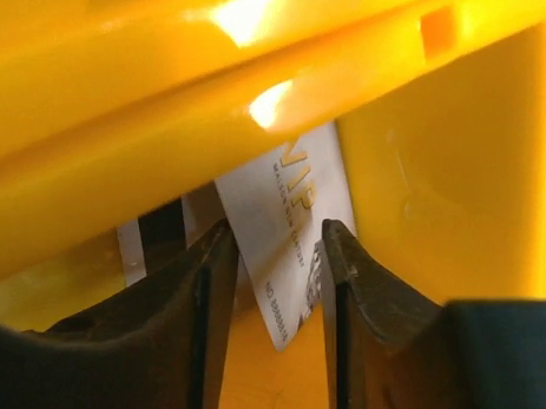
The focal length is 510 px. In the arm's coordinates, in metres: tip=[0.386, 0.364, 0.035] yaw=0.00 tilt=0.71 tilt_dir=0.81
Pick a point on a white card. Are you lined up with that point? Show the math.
White card: pixel (282, 192)
Spot straight below the gripper: (275, 229)
Gap right in the picture ≈ 0.003 m
Gap up in the picture ≈ 0.011 m
Picture right, in the arm's axes = (cos(yaw), sin(yaw)) = (cos(0.00), sin(0.00)) = (1.000, 0.000)
Picture up, in the arm's axes = (-sin(yaw), cos(yaw)) = (0.000, 1.000)
Move = gap right * picture right + gap up * picture up = 0.003 * (1.000, 0.000) + 0.011 * (0.000, 1.000) = (0.003, 0.011) m
Target = tip + move = (0.386, 0.364) + (0.003, 0.011) = (0.389, 0.375) m
Distance to move = sqrt(0.003^2 + 0.011^2) = 0.011 m
Lined up (within 0.02 m)? 0.011 < 0.02, so yes
